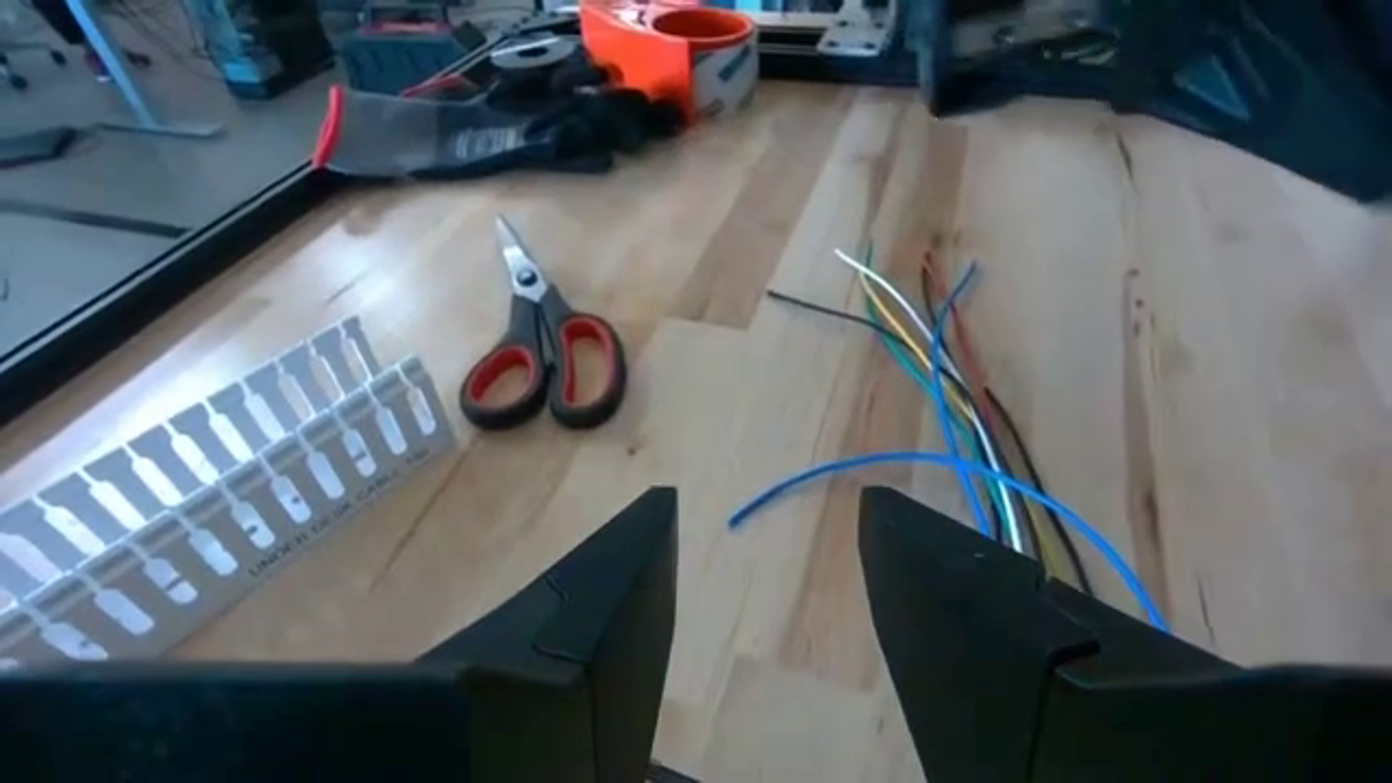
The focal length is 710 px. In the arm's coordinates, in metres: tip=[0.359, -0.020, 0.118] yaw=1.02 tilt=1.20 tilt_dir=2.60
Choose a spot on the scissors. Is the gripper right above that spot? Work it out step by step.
Scissors: at (544, 336)
Where the gripper would land: below the picture
Offset right in the picture: about -0.091 m
Offset up in the picture: about 0.209 m
Picture right, in the arm's axes = (cos(yaw), sin(yaw)) = (cos(1.02), sin(1.02)) = (0.523, 0.852)
Picture up, in the arm's axes = (-sin(yaw), cos(yaw)) = (-0.852, 0.523)
Move = offset right * picture right + offset up * picture up = -0.091 * (0.523, 0.852) + 0.209 * (-0.852, 0.523) = (-0.226, 0.032) m
Goal = tip + move = (0.359, -0.020) + (-0.226, 0.032) = (0.133, 0.012) m
Length of the move = sqrt((-0.226)^2 + 0.032^2) = 0.228 m
Lined up (within 0.02 m)? 0.228 >= 0.02, so no
